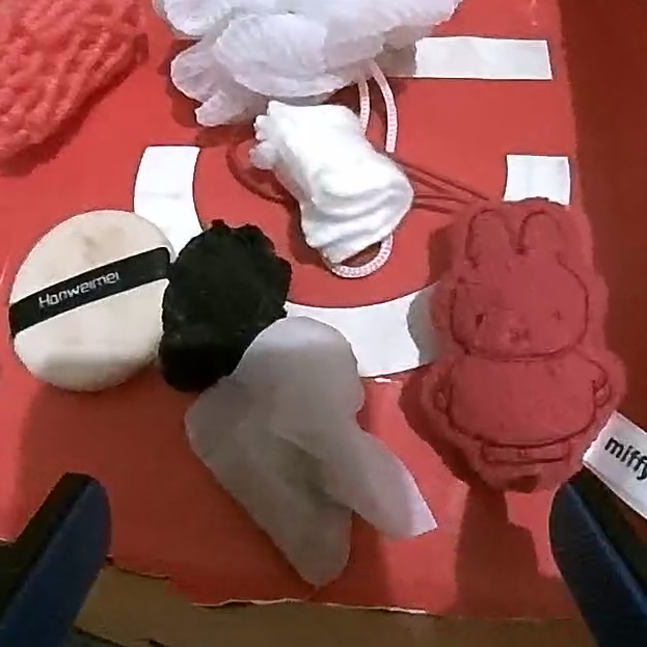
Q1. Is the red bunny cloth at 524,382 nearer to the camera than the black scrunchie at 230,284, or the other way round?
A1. the red bunny cloth

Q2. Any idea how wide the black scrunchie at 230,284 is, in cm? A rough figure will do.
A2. 4 cm

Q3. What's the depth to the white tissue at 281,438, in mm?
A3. 141 mm

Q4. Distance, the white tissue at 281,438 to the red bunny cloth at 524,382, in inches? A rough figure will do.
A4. 2 in

